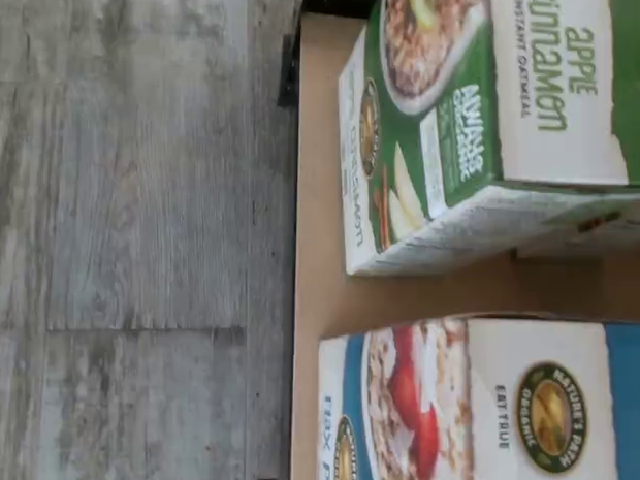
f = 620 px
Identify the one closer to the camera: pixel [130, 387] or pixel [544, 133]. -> Of pixel [130, 387] and pixel [544, 133], the one in front from the camera's view is pixel [544, 133].
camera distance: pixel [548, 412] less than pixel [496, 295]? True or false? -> True.
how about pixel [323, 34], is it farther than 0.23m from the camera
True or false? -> True.
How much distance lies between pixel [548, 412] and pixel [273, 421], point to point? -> The straight-line distance between pixel [548, 412] and pixel [273, 421] is 0.289m.
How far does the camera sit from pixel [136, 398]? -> The range from the camera to pixel [136, 398] is 0.421m.
